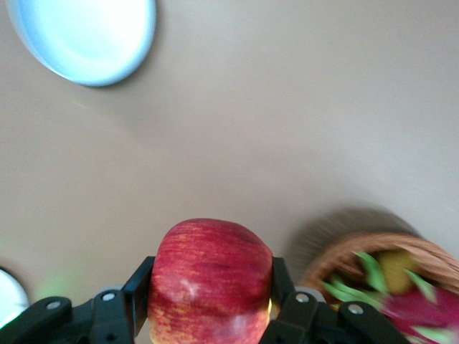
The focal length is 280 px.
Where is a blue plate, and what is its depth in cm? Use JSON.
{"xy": [93, 42], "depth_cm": 40.4}
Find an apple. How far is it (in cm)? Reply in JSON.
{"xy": [209, 292], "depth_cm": 13.0}
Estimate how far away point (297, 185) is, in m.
0.44
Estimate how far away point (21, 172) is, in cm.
48.6
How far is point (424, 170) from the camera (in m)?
0.41
